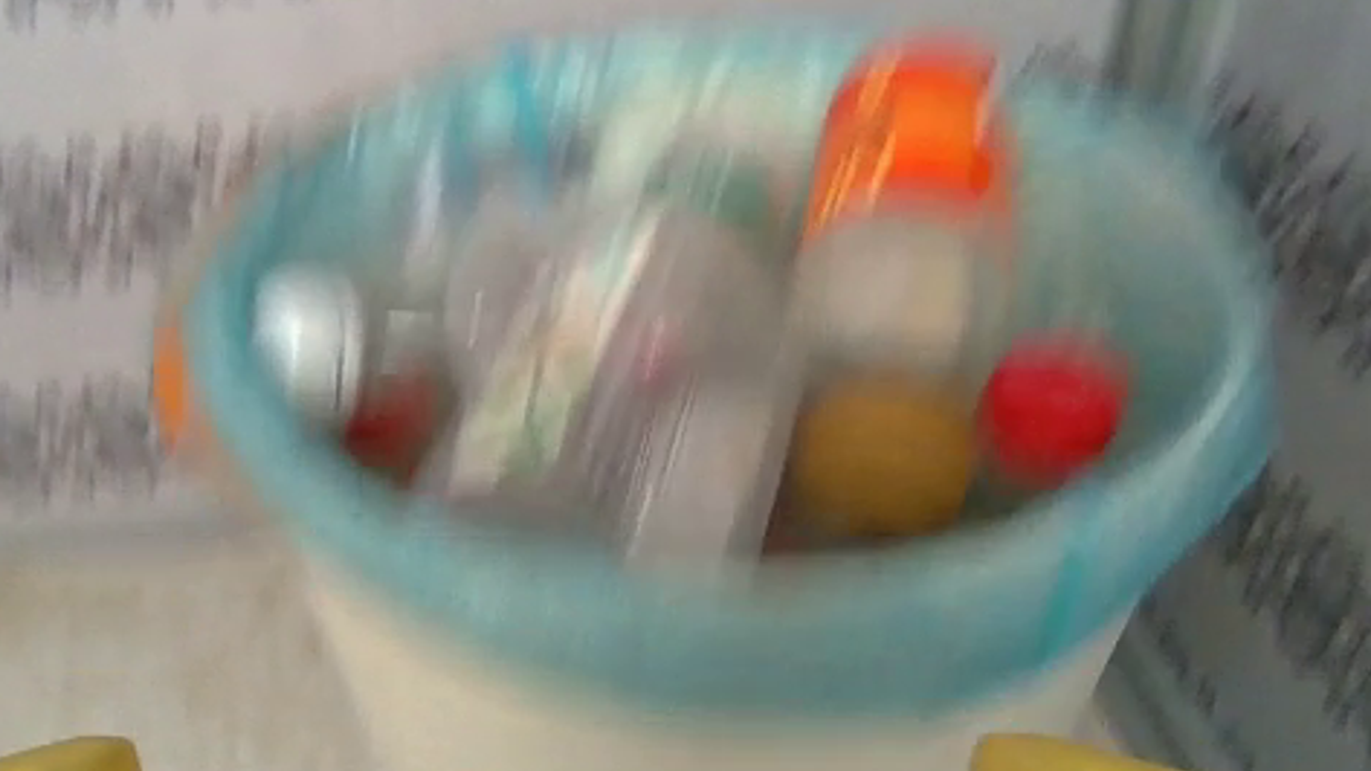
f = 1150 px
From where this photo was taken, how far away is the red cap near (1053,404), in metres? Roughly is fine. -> The camera is 0.26 m from the red cap near (1053,404).
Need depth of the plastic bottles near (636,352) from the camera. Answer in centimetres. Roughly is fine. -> About 26 cm.
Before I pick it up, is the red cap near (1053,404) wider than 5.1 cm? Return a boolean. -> false
